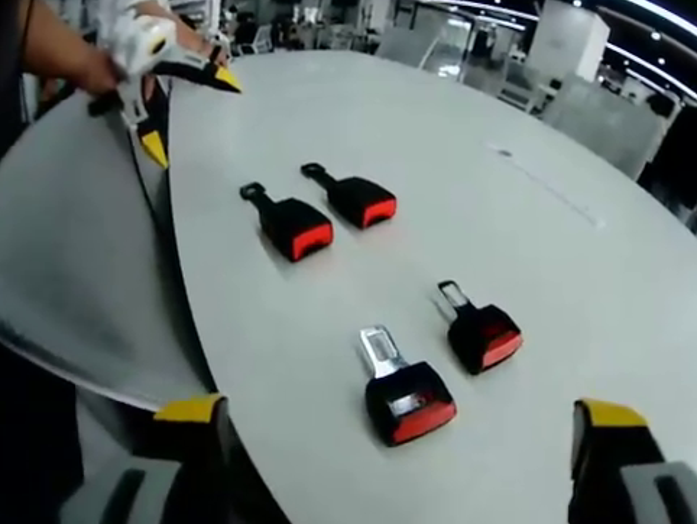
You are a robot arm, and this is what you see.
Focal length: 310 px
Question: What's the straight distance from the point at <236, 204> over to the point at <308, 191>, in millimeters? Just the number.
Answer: 92

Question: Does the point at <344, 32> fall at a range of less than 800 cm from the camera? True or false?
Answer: true

